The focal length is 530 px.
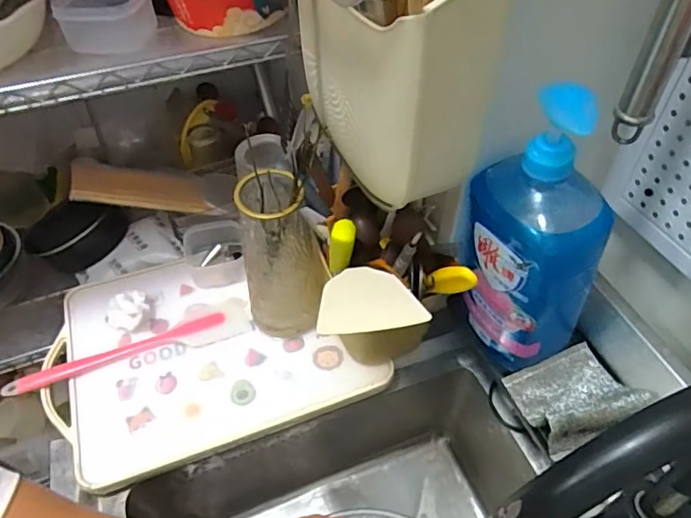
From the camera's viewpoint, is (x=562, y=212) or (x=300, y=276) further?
(x=300, y=276)

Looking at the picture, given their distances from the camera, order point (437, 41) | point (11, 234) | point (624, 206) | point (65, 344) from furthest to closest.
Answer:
point (11, 234) > point (65, 344) > point (624, 206) > point (437, 41)

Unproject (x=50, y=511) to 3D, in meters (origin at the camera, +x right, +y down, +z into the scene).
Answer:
(-0.198, 0.169, 0.355)

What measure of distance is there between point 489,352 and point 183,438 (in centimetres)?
33.9

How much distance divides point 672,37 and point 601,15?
0.268 feet

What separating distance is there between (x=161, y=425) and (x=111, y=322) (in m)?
0.166

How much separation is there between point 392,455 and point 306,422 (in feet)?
0.778

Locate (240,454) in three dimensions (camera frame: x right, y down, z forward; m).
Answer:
(-0.122, 0.227, 0.616)

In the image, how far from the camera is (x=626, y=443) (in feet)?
0.749

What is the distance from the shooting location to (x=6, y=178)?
0.755 meters

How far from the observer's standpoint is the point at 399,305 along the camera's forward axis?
377 millimetres

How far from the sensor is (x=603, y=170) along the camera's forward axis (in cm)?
56.0

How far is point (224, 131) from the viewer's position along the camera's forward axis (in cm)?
82.7

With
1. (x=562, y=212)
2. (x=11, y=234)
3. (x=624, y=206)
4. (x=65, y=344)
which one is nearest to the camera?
(x=562, y=212)

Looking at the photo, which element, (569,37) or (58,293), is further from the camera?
(58,293)

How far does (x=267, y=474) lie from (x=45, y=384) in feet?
0.959

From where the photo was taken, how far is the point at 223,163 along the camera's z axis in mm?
802

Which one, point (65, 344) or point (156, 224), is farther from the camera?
point (156, 224)

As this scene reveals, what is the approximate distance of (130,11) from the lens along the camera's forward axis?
496mm

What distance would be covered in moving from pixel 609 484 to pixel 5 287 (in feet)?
2.525

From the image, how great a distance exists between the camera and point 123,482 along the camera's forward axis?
54.3 centimetres

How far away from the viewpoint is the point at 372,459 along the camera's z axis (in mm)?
779

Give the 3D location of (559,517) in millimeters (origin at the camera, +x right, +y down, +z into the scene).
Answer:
(97, 118, 240)
